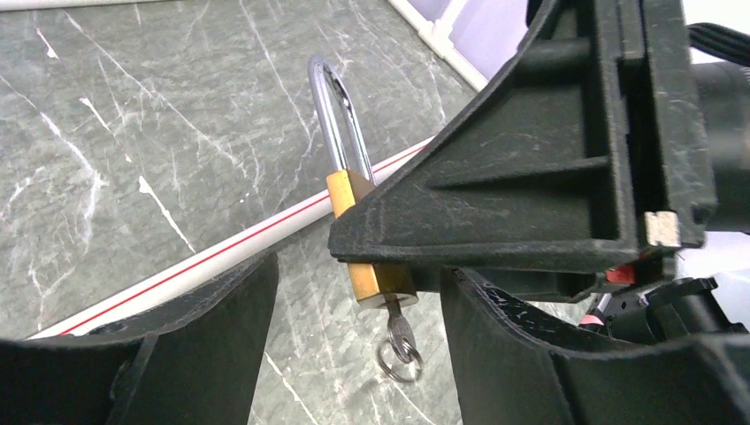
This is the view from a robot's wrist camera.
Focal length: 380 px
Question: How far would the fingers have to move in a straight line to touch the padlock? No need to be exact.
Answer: Approx. 1 inch

